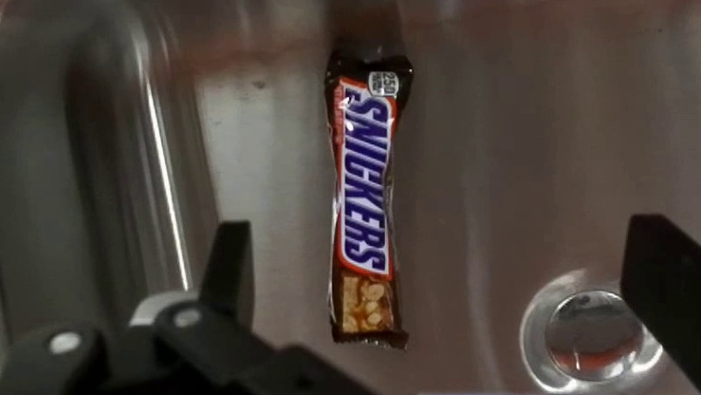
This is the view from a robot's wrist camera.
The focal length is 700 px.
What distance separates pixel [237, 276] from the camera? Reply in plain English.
From the viewpoint of this photo, pixel [237, 276] is 13.0 cm away.

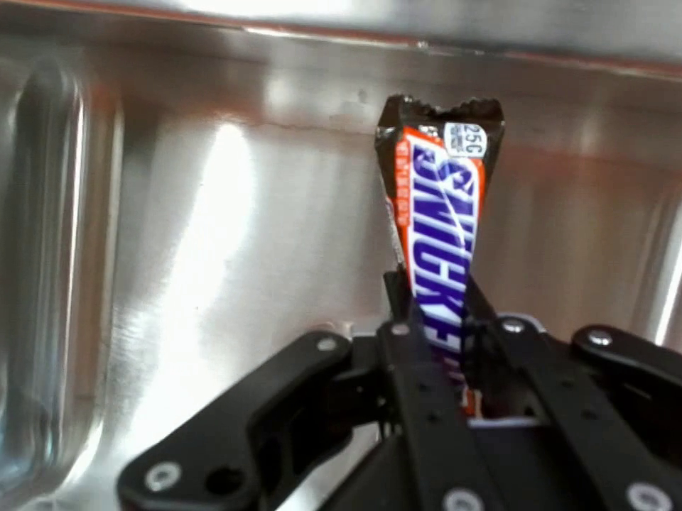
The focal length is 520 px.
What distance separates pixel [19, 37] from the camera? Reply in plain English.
From the viewpoint of this photo, pixel [19, 37] is 27.7 cm away.

